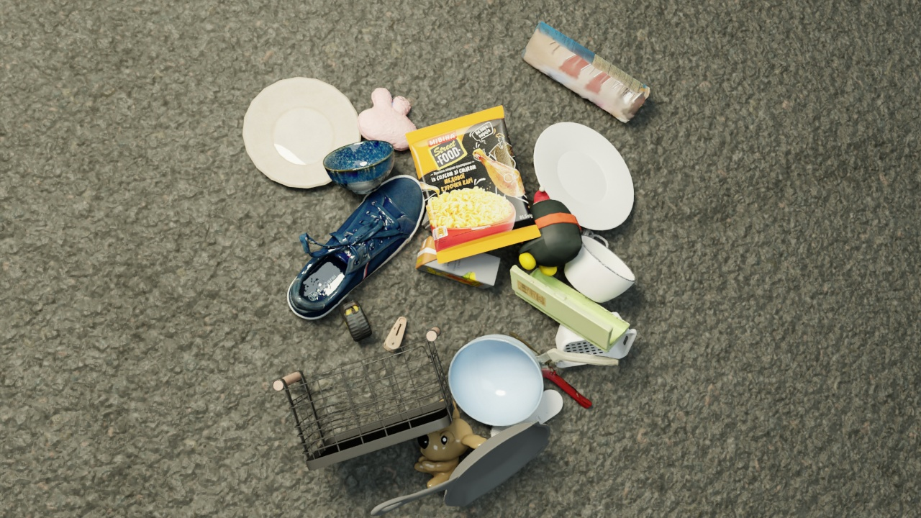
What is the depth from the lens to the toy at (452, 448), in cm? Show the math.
Edge pixels: (417, 471), (468, 423)
Real size across the line of sight ≈ 10.9 cm
Size in the image = √((468 − 417)² + (471 − 423)²) = 70 px
Focal length ≈ 660 px
Distance = focal length × real size ÷ size in the image = 660 × 10.9 ÷ 70 = 102.8 cm
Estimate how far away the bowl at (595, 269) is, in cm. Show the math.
Edge pixels: (581, 236), (629, 287)
Real size across the line of sight ≈ 11.6 cm
Size in the image = √((629 − 581)² + (287 − 236)²) = 70 px
Distance = focal length × real size ÷ size in the image = 660 × 11.6 ÷ 70 = 109.4 cm
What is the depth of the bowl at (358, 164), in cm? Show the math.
Edge pixels: (323, 163), (394, 163)
Real size across the line of sight ≈ 11.3 cm
Size in the image = 394 − 323 = 71 px
Distance = focal length × real size ÷ size in the image = 660 × 11.3 ÷ 71 = 105.0 cm
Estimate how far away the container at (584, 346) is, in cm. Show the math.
Edge pixels: (555, 337), (634, 340)
Real size across the line of sight ≈ 13.3 cm
Size in the image = √((634 − 555)² + (340 − 337)²) = 79 px
Distance = focal length × real size ÷ size in the image = 660 × 13.3 ÷ 79 = 111.1 cm
